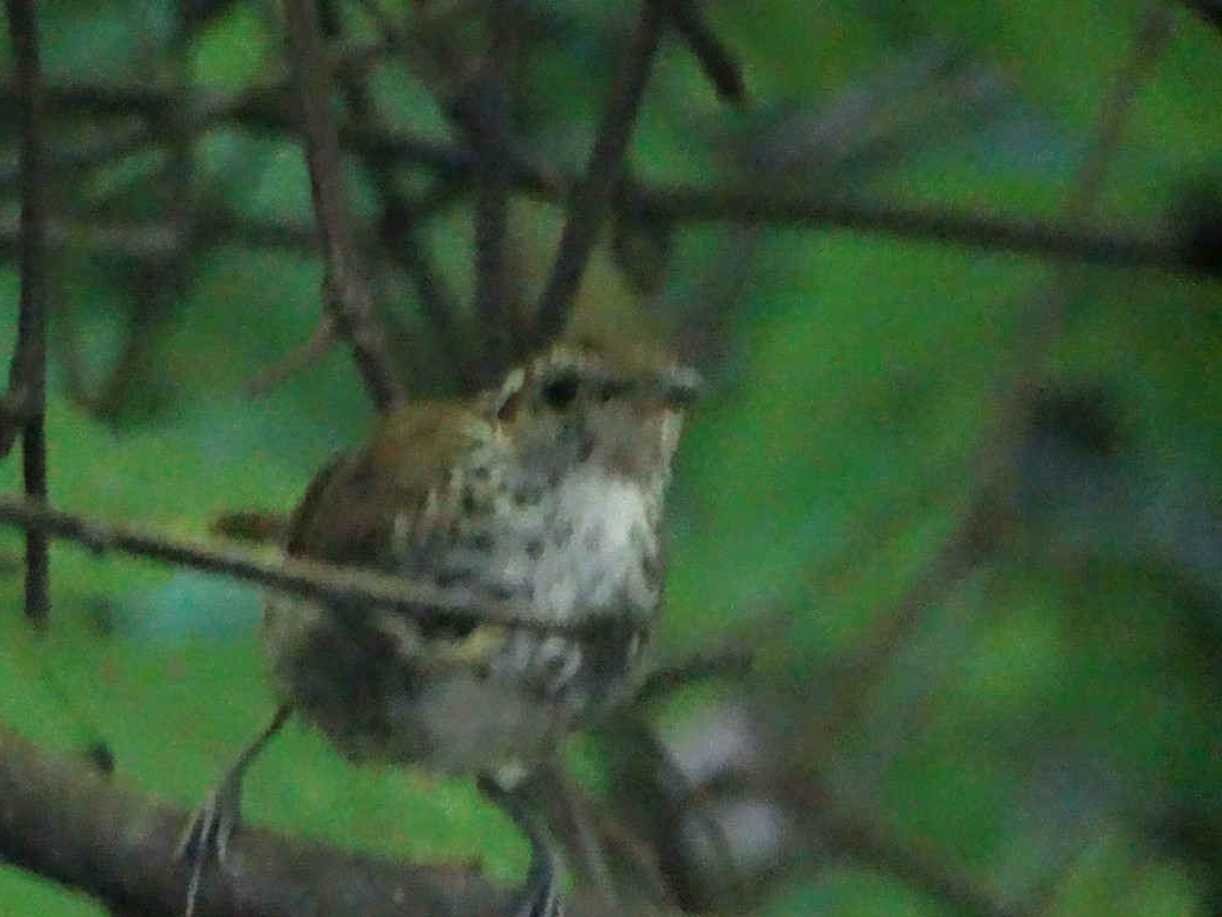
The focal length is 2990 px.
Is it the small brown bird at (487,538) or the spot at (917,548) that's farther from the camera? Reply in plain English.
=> The spot at (917,548) is farther.
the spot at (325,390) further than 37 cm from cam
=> Yep
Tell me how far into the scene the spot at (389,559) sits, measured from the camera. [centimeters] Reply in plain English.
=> Roughly 44.5 cm from the viewpoint.
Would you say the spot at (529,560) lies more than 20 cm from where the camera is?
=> Yep
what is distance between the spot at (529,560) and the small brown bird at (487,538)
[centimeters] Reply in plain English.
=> Estimated: 0.7 cm.
